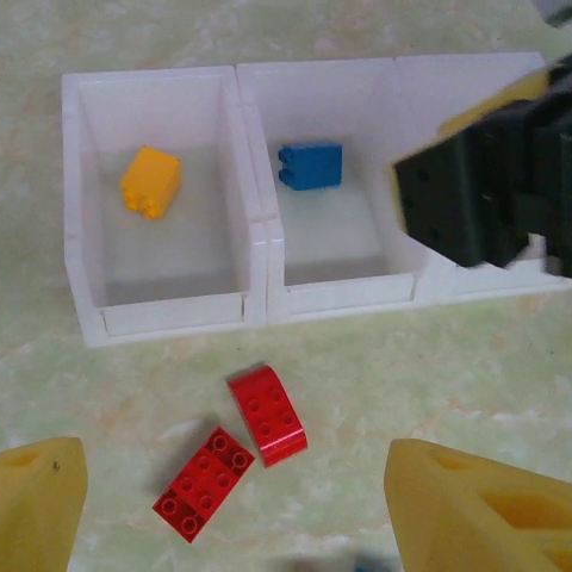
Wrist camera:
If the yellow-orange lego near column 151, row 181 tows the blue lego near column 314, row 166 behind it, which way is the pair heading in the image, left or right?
left

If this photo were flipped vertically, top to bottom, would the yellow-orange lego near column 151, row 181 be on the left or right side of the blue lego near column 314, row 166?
left

